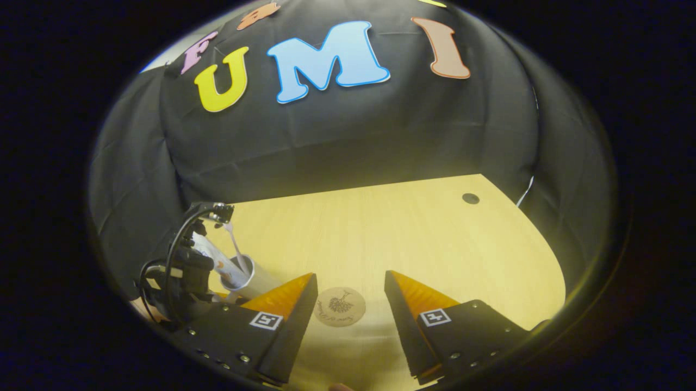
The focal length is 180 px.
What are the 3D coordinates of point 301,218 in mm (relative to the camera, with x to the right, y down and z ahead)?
(-137, 60, 490)

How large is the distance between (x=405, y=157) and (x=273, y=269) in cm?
50.1

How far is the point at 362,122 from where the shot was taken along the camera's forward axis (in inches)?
18.13

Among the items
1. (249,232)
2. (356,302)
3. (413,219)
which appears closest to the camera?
(356,302)

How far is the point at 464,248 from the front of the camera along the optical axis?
0.947ft

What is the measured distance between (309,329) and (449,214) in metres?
0.413

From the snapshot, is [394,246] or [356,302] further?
[394,246]

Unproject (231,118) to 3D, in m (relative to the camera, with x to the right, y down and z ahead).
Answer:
(-0.439, -0.350, 0.479)

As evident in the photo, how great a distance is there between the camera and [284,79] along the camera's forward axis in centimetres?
40.6

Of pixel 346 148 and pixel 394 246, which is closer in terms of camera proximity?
pixel 394 246

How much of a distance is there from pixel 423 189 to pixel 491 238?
0.265 metres

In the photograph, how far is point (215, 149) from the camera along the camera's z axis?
21.29 inches

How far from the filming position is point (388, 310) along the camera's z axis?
8.92 inches

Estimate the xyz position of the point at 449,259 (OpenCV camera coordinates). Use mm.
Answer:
(193, 130, 280)

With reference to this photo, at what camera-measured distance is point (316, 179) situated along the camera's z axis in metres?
0.604

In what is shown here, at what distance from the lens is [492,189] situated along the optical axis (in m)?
0.404

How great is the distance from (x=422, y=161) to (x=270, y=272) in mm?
542

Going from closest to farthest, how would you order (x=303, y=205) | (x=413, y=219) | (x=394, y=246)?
1. (x=394, y=246)
2. (x=413, y=219)
3. (x=303, y=205)

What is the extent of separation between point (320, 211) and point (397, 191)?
0.240 meters

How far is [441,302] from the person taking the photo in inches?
3.25

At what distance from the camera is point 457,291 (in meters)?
0.218

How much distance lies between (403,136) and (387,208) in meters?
0.246

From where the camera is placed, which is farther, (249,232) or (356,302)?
(249,232)
